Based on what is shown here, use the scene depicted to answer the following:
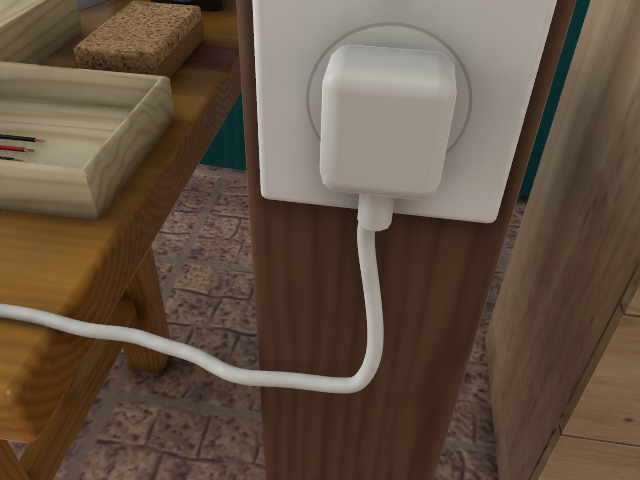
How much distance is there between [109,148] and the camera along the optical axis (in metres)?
0.310

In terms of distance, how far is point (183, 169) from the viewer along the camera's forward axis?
0.384 meters

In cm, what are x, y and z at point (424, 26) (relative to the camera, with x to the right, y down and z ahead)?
(2.9, -6.0, 16.2)

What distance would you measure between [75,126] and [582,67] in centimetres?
71.2

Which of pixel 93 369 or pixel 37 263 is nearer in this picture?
pixel 37 263

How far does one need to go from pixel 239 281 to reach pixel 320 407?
1105 millimetres

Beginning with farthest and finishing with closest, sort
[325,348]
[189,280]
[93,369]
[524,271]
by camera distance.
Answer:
1. [189,280]
2. [524,271]
3. [93,369]
4. [325,348]

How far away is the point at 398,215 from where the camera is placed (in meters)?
0.215

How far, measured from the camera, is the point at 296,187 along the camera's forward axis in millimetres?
203

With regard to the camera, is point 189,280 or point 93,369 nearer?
point 93,369

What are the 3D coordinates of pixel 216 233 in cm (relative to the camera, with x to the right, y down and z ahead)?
(-27.2, -1.7, 152.4)

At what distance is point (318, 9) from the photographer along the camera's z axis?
0.537ft

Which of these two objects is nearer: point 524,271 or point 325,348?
point 325,348

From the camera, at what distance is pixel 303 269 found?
9.42 inches

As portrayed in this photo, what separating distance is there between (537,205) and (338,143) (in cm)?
88.5

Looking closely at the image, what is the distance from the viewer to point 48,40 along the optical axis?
0.470 metres

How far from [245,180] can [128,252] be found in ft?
4.676

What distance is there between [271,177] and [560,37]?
0.100 metres

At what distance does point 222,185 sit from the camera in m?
1.697

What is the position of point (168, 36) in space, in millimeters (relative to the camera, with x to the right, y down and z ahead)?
(-114, -154, 437)

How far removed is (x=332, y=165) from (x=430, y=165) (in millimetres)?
28

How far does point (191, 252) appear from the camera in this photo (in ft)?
4.799

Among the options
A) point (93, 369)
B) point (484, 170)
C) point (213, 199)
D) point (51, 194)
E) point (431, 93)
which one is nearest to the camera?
point (431, 93)
